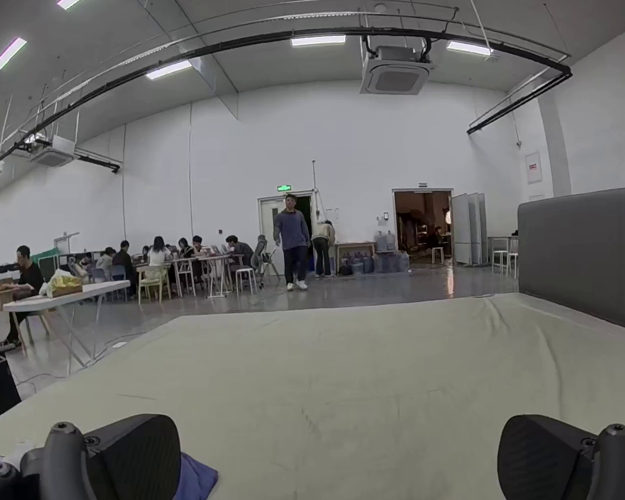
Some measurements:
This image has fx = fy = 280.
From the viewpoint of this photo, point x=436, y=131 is 23.0 ft away.
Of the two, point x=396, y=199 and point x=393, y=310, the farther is point x=396, y=199.
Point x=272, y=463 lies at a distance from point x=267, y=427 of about 0.4 ft.
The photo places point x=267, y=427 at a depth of 1.6 ft.
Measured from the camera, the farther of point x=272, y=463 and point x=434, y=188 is point x=434, y=188.
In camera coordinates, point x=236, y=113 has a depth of 23.6 ft.
